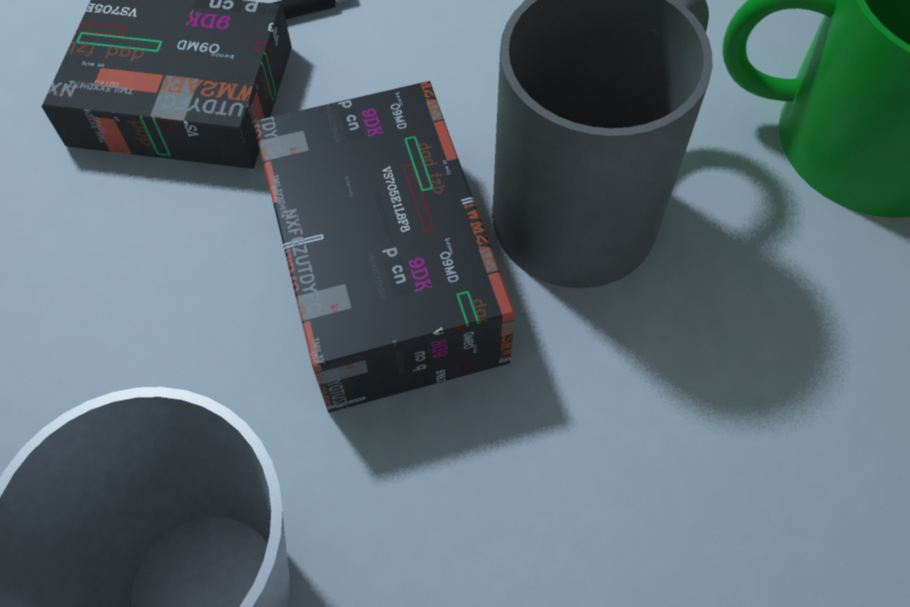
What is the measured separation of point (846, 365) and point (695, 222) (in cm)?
8.6

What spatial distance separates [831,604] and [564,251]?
160 mm

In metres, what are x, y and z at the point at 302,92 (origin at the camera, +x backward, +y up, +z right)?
(-0.443, 0.100, -0.072)

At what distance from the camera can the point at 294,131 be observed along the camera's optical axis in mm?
376

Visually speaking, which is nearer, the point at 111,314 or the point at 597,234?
the point at 597,234

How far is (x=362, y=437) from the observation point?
36.1 cm

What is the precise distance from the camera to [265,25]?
424 millimetres

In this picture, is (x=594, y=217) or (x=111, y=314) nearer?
(x=594, y=217)

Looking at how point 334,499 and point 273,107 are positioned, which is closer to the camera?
point 334,499

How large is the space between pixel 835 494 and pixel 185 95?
0.311m

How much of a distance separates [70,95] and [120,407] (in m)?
0.190

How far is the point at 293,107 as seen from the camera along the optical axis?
43.9cm

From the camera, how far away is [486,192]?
415 mm

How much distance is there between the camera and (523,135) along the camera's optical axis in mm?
323

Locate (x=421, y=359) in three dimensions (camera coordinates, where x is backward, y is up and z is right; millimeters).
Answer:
(-347, -21, -13)

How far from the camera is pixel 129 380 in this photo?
0.373 metres

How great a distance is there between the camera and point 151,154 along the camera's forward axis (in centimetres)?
42.3
